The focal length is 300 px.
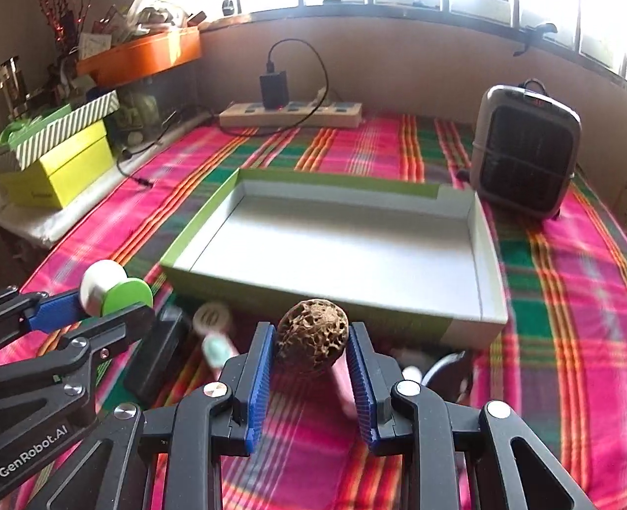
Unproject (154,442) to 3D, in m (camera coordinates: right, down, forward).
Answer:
(-0.042, 0.050, 0.061)

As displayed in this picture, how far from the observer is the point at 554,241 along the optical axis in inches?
9.81

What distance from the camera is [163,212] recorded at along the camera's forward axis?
31.8cm

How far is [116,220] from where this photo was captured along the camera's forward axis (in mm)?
316

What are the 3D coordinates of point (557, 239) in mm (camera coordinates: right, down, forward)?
(266, -16, 250)

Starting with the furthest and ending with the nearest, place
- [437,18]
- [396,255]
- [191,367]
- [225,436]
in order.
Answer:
[437,18], [396,255], [191,367], [225,436]

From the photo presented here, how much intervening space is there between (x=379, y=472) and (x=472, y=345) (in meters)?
0.100

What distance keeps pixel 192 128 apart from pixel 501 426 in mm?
642

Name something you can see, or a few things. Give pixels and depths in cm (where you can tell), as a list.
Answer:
- brown pitted nut (313, 336): 10.7 cm
- plaid cloth (604, 319)
- empty tray (488, 245): 20.6 cm

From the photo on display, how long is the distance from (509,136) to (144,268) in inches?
14.89

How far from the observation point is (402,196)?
276mm

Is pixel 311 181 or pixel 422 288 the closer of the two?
pixel 422 288

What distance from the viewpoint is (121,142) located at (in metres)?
0.518

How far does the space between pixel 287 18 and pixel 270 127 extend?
250 millimetres

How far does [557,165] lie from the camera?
0.726ft

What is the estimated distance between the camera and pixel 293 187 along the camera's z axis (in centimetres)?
30.1

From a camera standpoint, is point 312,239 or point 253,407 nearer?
point 253,407

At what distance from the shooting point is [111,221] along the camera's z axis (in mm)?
315
